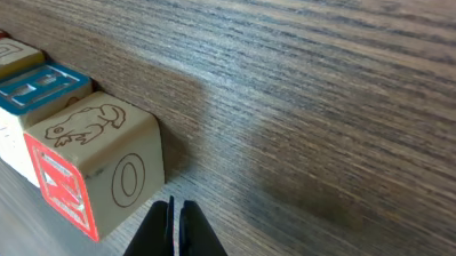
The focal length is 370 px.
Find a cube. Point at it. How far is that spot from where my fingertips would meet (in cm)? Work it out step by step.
Where the fingertips would meet: pixel (175, 218), depth ≈ 9.5 cm
Cube: pixel (94, 145), depth ≈ 10.5 cm
Forward = object depth - fingertip depth = 10.5 - 9.5 = 1.0 cm
Right of the fingertips ≈ -2.3 cm
Down from the fingertips ≈ -1.7 cm
Total distance = √(forward² + right² + down²) = √(1.0² + (-2.3)² + (-1.7)²) = 3.0 cm
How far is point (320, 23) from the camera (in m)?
0.069
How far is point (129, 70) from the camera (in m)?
0.114
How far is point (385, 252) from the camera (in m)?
0.081
